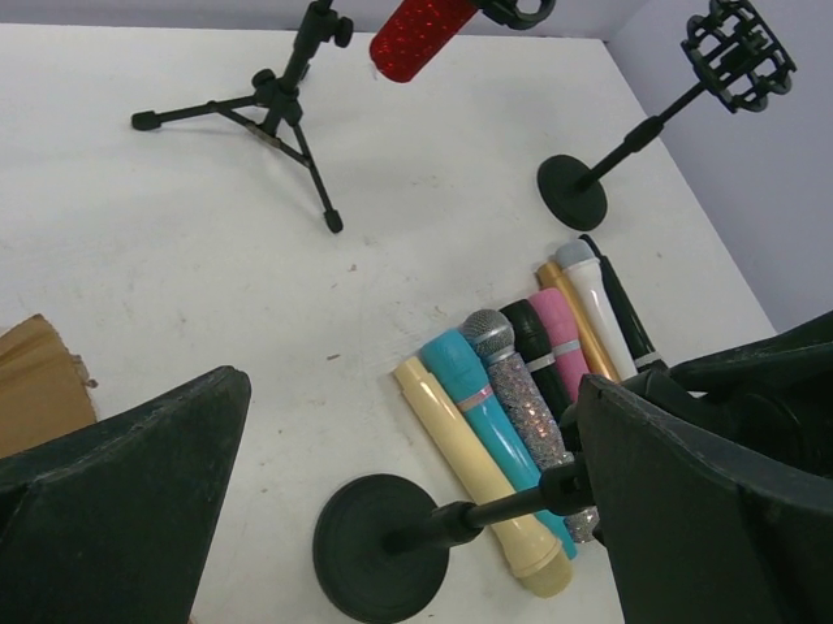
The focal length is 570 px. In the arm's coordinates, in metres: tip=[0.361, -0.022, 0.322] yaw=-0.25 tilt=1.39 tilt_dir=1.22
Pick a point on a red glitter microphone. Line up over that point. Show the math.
Red glitter microphone: pixel (410, 44)
Where the gripper would land: (204, 517)
Offset right in the image ~ 0.044 m
Offset up in the image ~ 0.283 m
Image right, in the arm's axes = (cos(yaw), sin(yaw)) = (cos(-0.25), sin(-0.25)) = (0.969, -0.247)
Image up, in the arm's axes = (-sin(yaw), cos(yaw)) = (0.247, 0.969)
Move = offset right * image right + offset up * image up = 0.044 * (0.969, -0.247) + 0.283 * (0.247, 0.969) = (0.113, 0.263) m
Target = tip + move = (0.361, -0.022) + (0.113, 0.263) = (0.474, 0.241) m
Length of the move = sqrt(0.113**2 + 0.263**2) = 0.286 m
Lined up to begin with (within 0.02 m)? 0.286 >= 0.02, so no
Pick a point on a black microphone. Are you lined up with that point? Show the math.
Black microphone: pixel (534, 343)
Where the gripper would land: (204, 517)
Offset right in the image ~ 0.274 m
Offset up in the image ~ 0.183 m
Image right, in the arm's axes = (cos(yaw), sin(yaw)) = (cos(-0.25), sin(-0.25)) = (0.969, -0.247)
Image up, in the arm's axes = (-sin(yaw), cos(yaw)) = (0.247, 0.969)
Move = offset right * image right + offset up * image up = 0.274 * (0.969, -0.247) + 0.183 * (0.247, 0.969) = (0.311, 0.110) m
Target = tip + move = (0.361, -0.022) + (0.311, 0.110) = (0.672, 0.088) m
Length of the move = sqrt(0.311**2 + 0.110**2) = 0.330 m
Lined up (within 0.02 m)? 0.330 >= 0.02, so no
